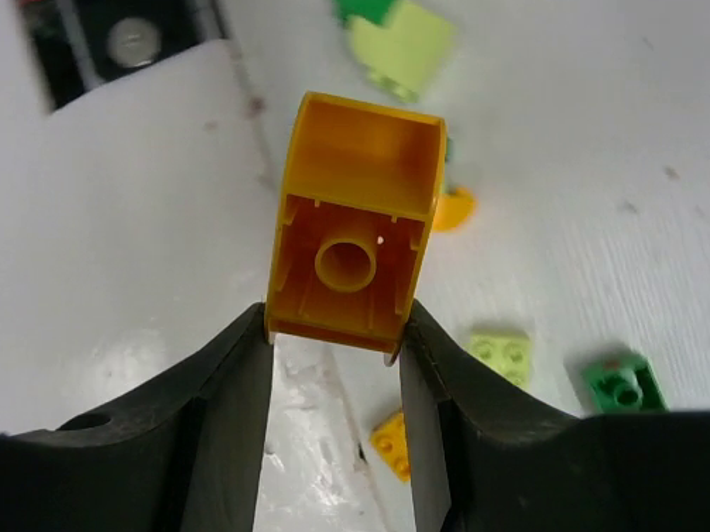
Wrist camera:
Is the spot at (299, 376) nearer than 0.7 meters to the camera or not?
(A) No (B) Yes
B
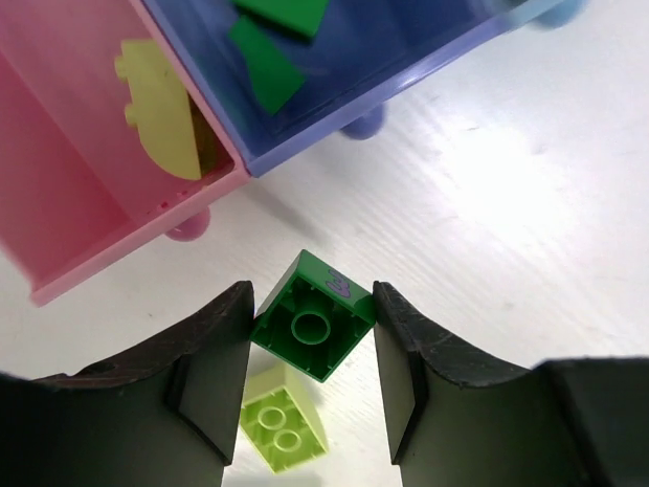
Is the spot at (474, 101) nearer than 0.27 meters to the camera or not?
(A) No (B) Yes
B
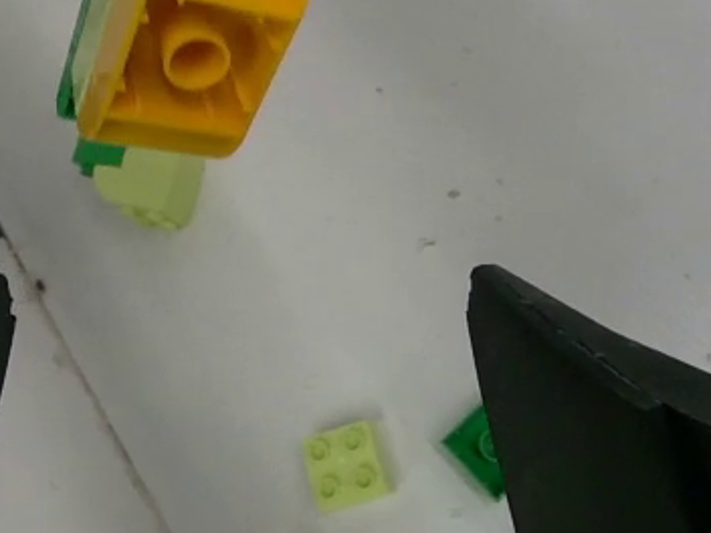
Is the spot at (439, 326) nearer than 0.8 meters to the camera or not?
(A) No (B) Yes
B
